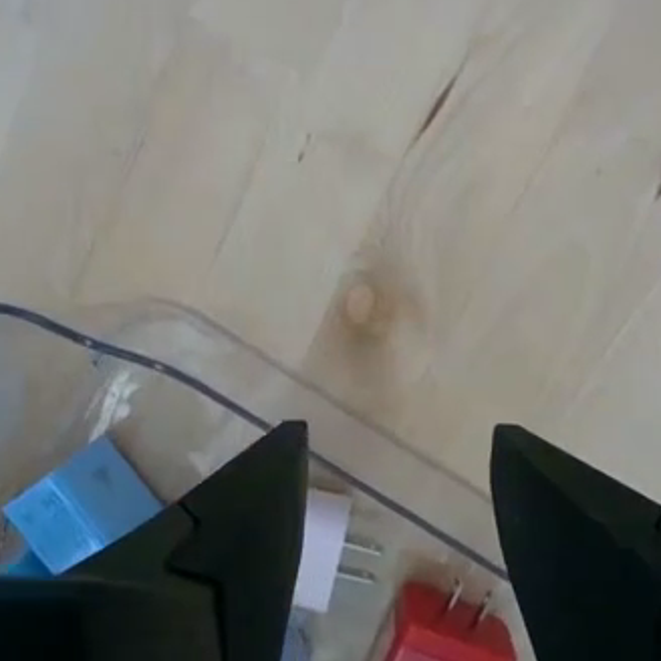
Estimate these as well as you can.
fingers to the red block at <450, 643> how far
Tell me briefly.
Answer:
The distance from the fingertips to the red block at <450, 643> is 6.6 in.
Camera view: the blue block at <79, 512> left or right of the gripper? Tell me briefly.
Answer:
Horizontally, the blue block at <79, 512> is offset from the gripper to the left.
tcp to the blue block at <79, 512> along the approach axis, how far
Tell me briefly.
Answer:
The approach depth from the fingertips to the blue block at <79, 512> is about 3.7 in.
